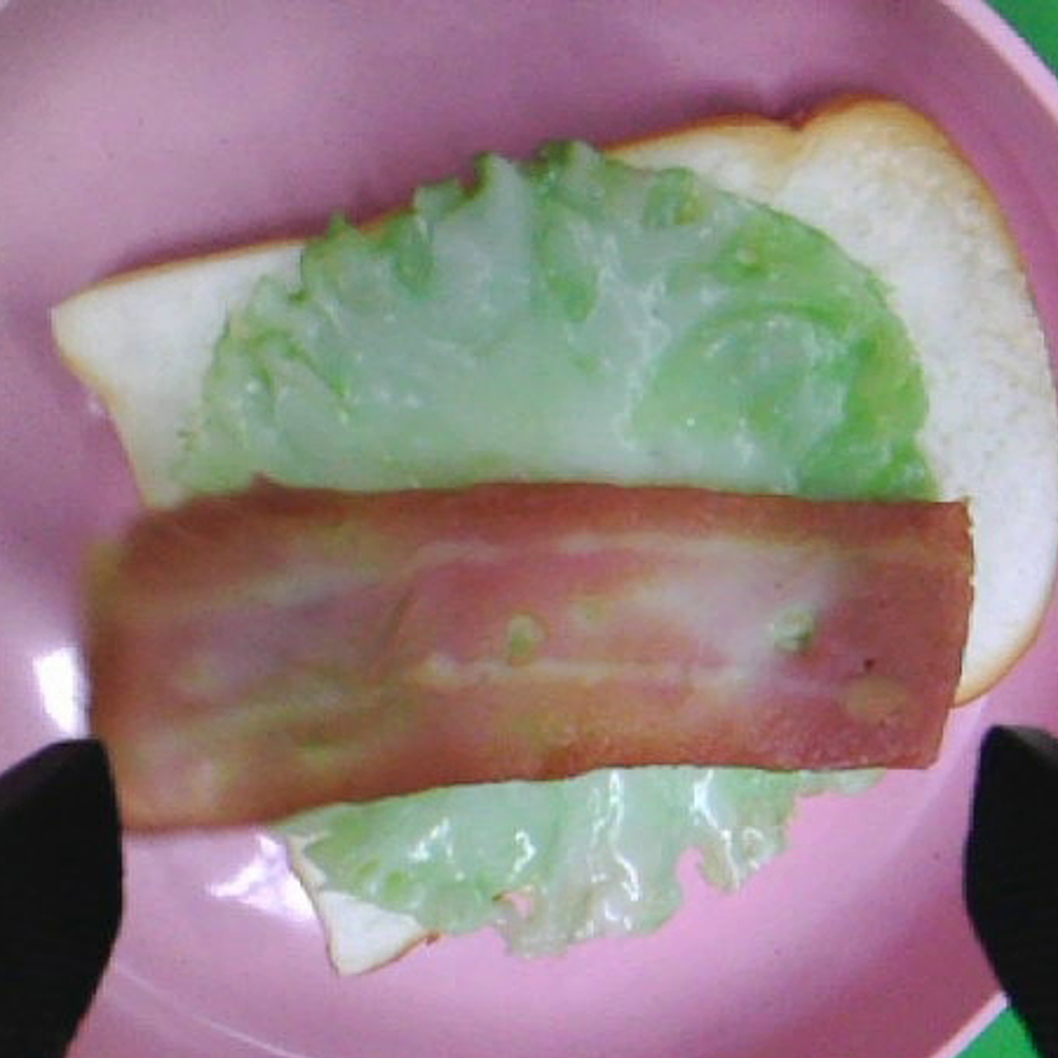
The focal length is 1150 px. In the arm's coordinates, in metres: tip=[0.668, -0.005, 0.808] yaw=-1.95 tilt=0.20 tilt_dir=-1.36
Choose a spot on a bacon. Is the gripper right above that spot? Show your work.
Bacon: at (306, 646)
Spot straight below the gripper: (486, 661)
Error right in the image ≈ -0.024 m
Error up in the image ≈ 0.004 m
Image right, in the arm's axes = (cos(yaw), sin(yaw)) = (cos(-1.95), sin(-1.95)) = (-0.370, -0.929)
Image up, in the arm's axes = (-sin(yaw), cos(yaw)) = (0.929, -0.370)
Move = error right × image right + error up × image up = -0.024 × (-0.370, -0.929) + 0.004 × (0.929, -0.370) = (0.013, 0.021) m
Goal = tip + move = (0.668, -0.005) + (0.013, 0.021) = (0.681, 0.016) m
Length of the move = √(0.013² + 0.021²) = 0.025 m
Lined up (within 0.02 m)? 0.025 ≥ 0.02, so no
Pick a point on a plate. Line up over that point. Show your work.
Plate: at (45, 146)
Spot straight below the gripper: (486, 661)
Error right in the image ≈ -0.057 m
Error up in the image ≈ 0.068 m
Image right, in the arm's axes = (cos(yaw), sin(yaw)) = (cos(-1.95), sin(-1.95)) = (-0.370, -0.929)
Image up, in the arm's axes = (-sin(yaw), cos(yaw)) = (0.929, -0.370)
Move = error right × image right + error up × image up = -0.057 × (-0.370, -0.929) + 0.068 × (0.929, -0.370) = (0.084, 0.028) m
Goal = tip + move = (0.668, -0.005) + (0.084, 0.028) = (0.752, 0.023) m
Length of the move = √(0.084² + 0.028²) = 0.089 m
Lined up before moving (within 0.02 m)? 0.089 ≥ 0.02, so no
